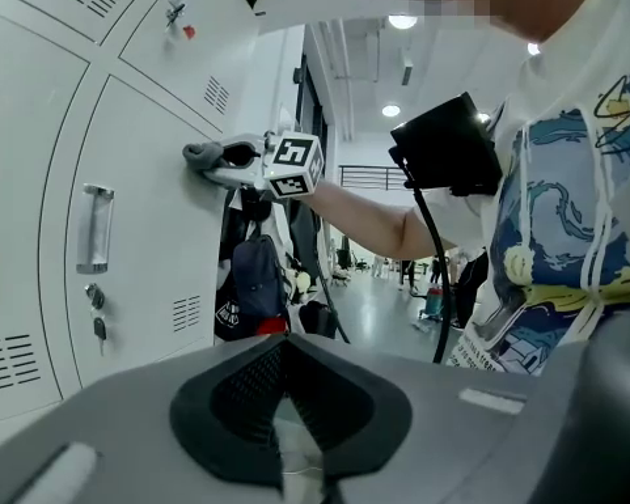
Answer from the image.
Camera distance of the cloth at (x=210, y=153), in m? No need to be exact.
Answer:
I'd say 0.26 meters.
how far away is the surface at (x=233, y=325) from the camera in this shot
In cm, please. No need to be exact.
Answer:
Roughly 85 centimeters from the viewpoint.
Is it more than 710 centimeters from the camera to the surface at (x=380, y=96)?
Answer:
No.
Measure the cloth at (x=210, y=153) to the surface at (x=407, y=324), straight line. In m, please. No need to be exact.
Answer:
Around 2.80 meters.
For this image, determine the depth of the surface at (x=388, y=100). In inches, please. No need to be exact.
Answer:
I'd say 155 inches.
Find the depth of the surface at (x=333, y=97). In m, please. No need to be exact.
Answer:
The camera is 3.73 meters from the surface at (x=333, y=97).
